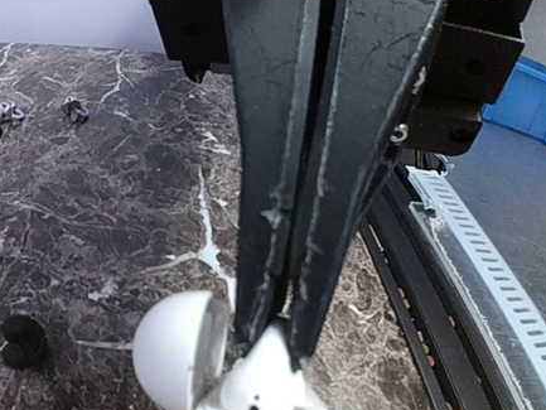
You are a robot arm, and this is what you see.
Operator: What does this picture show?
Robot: It shows a black two-fingered gripper closed in on a glossy white object on a dark marble-patterned surface.
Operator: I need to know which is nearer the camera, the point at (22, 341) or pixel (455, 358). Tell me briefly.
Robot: That's the point at (22, 341).
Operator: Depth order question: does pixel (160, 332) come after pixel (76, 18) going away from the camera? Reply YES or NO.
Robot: NO
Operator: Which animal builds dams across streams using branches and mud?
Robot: Beavers build dams from branches and mud.
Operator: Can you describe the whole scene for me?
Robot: Two dark, scuffed gripper fingers reach down from the top toward a glossy white rounded object on a dark marbled surface with pale veins. A small round black item sits at the left edge, and a couple of small purplish-grey items lie farther back. On the right there are black rails, a pale slotted strip and part of something blue.
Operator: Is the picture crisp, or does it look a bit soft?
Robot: It looks a bit soft and grainy, though the main shapes are still easy to make out.
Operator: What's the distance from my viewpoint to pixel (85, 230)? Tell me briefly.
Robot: 10.0 inches from the camera.
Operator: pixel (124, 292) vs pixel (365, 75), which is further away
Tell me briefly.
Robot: The more distant is pixel (124, 292).
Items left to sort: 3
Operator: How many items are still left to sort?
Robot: There are 3 items left to sort.
